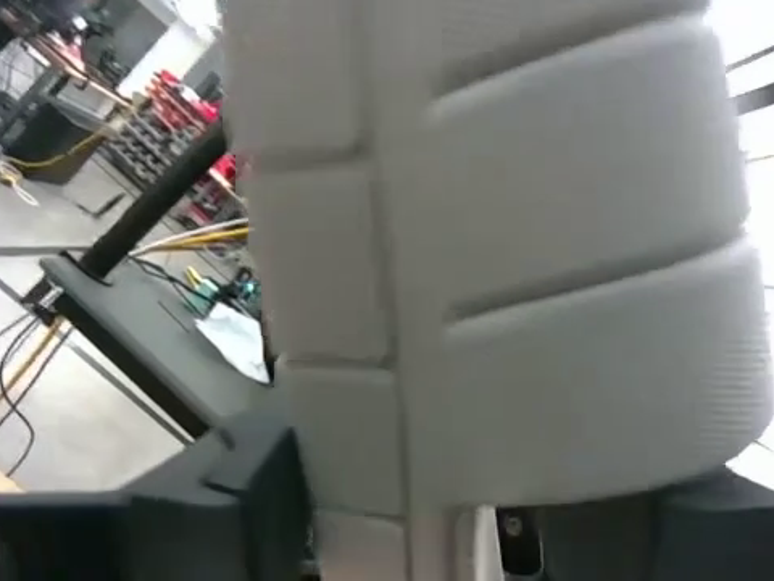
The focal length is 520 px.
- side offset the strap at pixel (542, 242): Right by 0.5 inches
